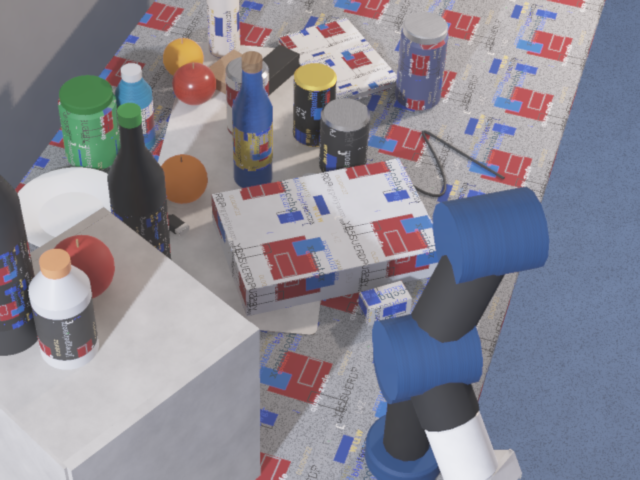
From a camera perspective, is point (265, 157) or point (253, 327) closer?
point (253, 327)

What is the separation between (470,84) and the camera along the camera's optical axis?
7.013 feet

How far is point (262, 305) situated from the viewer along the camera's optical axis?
176.2cm

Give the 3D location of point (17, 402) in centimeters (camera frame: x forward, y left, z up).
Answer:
(131.0, 31.1, -16.7)

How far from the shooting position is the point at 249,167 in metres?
1.909

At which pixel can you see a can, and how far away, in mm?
[343, 135], 1891 mm

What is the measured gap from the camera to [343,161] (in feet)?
6.327

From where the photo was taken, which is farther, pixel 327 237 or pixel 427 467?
pixel 327 237

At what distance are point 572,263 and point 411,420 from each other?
60.38 inches

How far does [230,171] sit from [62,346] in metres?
0.703

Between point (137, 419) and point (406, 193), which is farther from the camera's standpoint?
point (406, 193)

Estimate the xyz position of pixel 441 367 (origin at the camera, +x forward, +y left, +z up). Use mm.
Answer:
(1164, -111, -116)

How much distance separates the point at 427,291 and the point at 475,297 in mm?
46

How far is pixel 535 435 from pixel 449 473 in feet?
4.773

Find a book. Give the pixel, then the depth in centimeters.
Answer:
(343, 57), 215.5 centimeters

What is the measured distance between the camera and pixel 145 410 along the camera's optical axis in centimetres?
130.7

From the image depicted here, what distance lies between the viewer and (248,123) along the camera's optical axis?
1.847m

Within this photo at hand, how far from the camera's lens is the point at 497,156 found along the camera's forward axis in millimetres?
2015

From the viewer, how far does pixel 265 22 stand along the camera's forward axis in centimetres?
223.9
